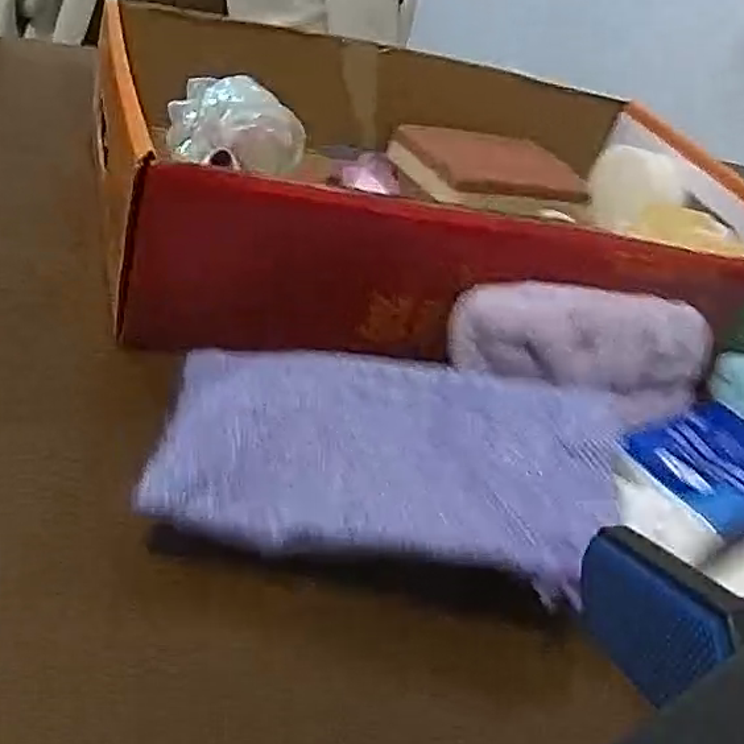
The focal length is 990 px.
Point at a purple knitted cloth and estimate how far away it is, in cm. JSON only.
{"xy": [290, 454], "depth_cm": 26.4}
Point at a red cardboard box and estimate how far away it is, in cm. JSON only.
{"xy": [210, 257], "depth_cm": 32.1}
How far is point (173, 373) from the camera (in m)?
0.334
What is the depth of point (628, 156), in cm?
52.7
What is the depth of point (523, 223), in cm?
34.8
